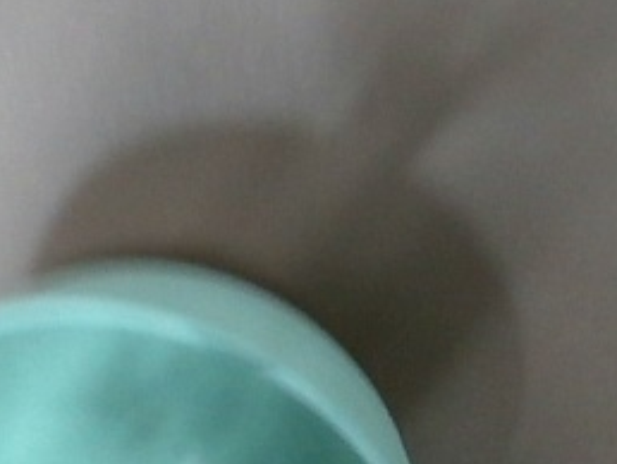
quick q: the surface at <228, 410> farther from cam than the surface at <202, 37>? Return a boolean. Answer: true
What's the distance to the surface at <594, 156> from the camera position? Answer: about 208 mm
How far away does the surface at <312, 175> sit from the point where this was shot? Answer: about 225 mm
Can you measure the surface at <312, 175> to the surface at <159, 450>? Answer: about 94 mm
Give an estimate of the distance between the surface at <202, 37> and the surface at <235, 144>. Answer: about 27 mm
